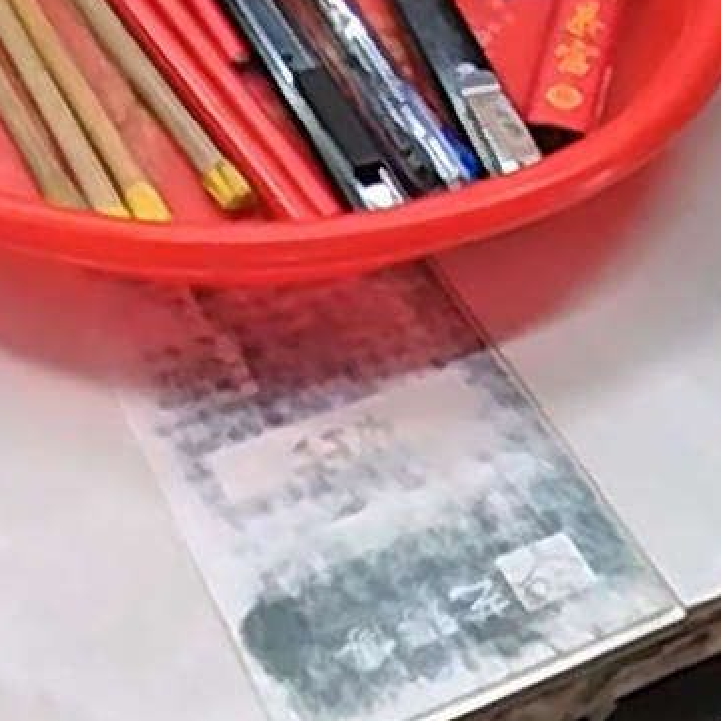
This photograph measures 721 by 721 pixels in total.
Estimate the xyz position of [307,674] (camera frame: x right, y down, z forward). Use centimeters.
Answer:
(-1.0, 5.7, 24.5)

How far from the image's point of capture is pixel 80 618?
0.248m

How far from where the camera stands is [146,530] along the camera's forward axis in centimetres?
26.1

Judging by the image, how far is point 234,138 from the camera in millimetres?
318

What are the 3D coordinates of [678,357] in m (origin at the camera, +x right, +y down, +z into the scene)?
(0.068, -0.001, 0.300)

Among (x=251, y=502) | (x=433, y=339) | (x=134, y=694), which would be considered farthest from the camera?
(x=433, y=339)

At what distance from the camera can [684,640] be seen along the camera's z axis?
0.270 m

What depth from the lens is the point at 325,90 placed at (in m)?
0.323

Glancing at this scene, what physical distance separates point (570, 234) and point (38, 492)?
0.447 feet

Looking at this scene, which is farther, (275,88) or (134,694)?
(275,88)

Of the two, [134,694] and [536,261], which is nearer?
[134,694]

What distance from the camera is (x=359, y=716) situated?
0.793 ft

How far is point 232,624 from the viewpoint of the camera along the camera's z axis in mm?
250

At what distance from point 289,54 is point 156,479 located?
0.396 ft

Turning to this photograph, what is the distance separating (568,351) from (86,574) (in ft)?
0.379

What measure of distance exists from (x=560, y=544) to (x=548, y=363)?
0.147ft

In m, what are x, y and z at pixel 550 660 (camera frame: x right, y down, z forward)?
(0.034, 0.055, 0.253)

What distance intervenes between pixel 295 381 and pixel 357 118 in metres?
0.070

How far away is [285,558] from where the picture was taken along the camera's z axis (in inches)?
10.20

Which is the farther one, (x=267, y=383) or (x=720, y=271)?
(x=720, y=271)

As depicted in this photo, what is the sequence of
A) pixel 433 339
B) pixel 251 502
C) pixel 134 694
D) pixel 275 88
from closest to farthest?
pixel 134 694 < pixel 251 502 < pixel 433 339 < pixel 275 88

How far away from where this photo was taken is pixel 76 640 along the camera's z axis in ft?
0.804

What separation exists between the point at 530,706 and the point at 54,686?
88mm
